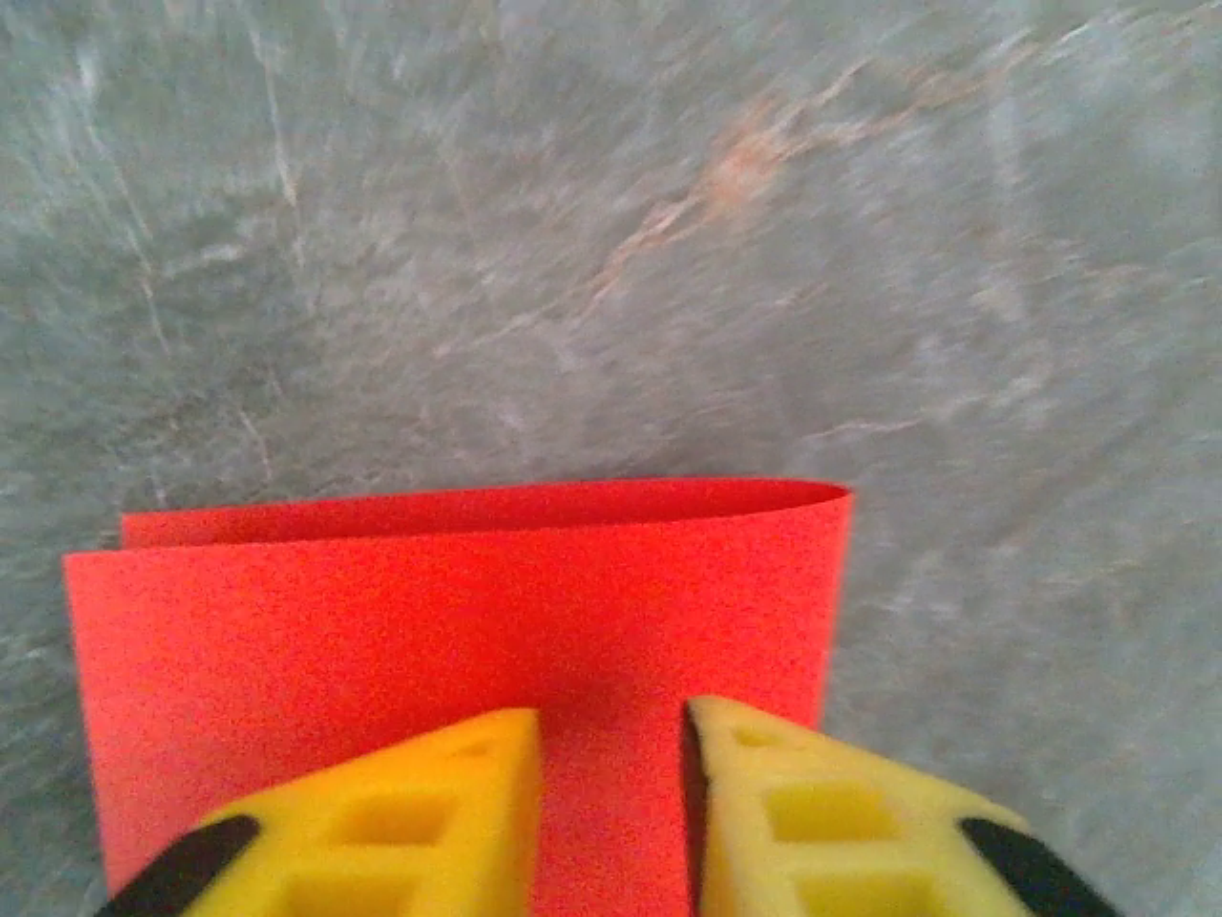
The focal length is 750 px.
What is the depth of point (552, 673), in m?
0.098
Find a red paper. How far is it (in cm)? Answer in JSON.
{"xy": [264, 644], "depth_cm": 8.2}
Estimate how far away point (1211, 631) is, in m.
0.212
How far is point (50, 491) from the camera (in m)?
0.077
